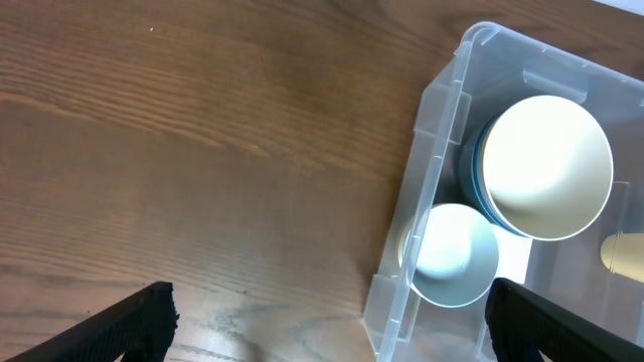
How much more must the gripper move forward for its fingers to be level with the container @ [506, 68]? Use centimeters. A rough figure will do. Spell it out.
thirty-four centimetres
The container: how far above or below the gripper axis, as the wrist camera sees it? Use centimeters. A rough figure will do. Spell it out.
two centimetres up
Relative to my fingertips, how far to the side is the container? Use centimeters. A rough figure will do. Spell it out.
twenty-two centimetres to the right
